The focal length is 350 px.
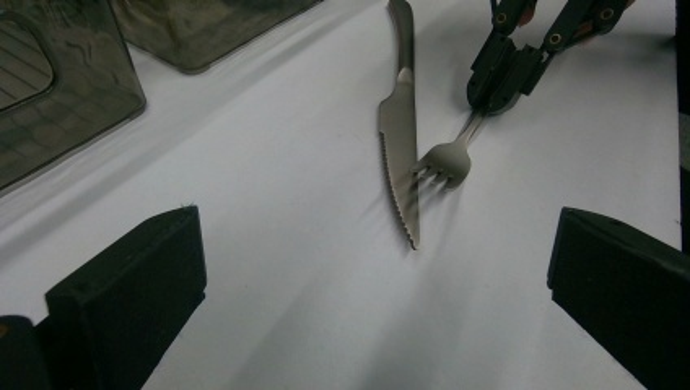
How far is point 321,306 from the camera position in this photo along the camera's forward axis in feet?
0.45

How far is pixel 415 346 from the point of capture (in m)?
0.13

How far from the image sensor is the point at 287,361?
4.89 inches

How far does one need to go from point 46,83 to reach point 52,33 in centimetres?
2.0

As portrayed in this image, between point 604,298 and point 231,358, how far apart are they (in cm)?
11.1

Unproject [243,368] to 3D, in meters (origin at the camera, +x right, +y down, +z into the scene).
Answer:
(-0.035, 0.060, 0.121)

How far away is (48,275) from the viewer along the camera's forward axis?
0.432 feet

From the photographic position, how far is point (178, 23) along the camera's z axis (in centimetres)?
18.5

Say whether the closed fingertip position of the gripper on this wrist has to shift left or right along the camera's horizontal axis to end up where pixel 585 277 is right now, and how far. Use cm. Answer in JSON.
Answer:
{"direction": "right", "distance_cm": 3.8}

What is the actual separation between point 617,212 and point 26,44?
0.27 meters

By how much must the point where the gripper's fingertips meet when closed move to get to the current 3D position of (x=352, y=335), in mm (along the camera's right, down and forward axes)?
(-7, 45, 18)

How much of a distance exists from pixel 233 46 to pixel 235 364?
0.19 metres

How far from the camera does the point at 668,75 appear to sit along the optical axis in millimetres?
274

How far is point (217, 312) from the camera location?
13.1 centimetres

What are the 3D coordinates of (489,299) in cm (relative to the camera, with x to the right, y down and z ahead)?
(6.0, 4.4, 14.7)

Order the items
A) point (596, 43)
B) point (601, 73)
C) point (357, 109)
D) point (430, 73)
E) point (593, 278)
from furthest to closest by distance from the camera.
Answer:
point (596, 43) → point (601, 73) → point (430, 73) → point (357, 109) → point (593, 278)

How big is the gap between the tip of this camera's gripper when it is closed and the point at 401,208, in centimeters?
5.2

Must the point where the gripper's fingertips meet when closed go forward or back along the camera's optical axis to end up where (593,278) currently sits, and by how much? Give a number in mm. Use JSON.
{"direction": "back", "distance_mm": 45}

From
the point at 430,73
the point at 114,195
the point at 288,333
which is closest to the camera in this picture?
the point at 288,333

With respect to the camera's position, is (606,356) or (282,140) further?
(282,140)

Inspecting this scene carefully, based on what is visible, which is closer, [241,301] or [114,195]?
[241,301]

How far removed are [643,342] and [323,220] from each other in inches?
4.64

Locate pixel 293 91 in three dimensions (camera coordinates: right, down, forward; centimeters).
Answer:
(-3.1, -6.2, 21.1)

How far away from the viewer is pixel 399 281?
0.480 ft

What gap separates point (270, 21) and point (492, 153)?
0.560 feet

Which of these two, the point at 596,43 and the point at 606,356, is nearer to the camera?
the point at 606,356

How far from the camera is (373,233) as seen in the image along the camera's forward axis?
159 millimetres
